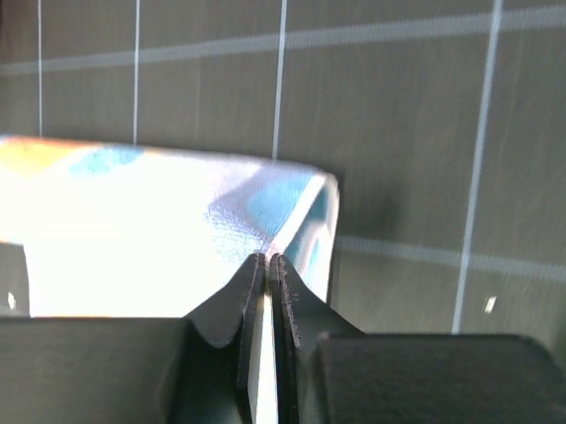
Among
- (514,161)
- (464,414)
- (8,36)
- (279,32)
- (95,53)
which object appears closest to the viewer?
(464,414)

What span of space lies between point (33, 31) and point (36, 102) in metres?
0.056

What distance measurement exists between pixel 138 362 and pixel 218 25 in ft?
0.784

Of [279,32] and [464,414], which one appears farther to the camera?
[279,32]

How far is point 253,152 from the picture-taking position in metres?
0.229

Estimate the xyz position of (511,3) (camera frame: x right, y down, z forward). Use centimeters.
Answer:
(9.9, -9.1, 17.1)

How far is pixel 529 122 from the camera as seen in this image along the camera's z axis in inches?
6.73

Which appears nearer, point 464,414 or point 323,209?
point 464,414

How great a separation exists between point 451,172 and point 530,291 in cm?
6.4

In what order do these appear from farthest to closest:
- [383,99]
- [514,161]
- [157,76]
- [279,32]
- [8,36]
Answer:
1. [8,36]
2. [157,76]
3. [279,32]
4. [383,99]
5. [514,161]

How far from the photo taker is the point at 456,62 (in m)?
0.181

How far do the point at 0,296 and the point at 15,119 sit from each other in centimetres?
16.6

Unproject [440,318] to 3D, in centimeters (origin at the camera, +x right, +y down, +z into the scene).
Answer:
(7.8, 5.3, 19.2)

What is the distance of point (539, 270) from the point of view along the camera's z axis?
0.173 m

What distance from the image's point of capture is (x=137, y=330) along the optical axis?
3.3 cm

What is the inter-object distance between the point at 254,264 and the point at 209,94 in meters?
0.145

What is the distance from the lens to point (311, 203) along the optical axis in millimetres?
188

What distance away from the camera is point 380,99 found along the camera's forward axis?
0.646ft

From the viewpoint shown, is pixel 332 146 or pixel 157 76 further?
pixel 157 76

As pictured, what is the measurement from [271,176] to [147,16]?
14.7 cm

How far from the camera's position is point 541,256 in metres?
0.172

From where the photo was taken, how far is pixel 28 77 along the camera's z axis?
1.023ft

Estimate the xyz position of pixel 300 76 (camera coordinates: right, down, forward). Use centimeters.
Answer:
(0.9, -7.4, 21.4)
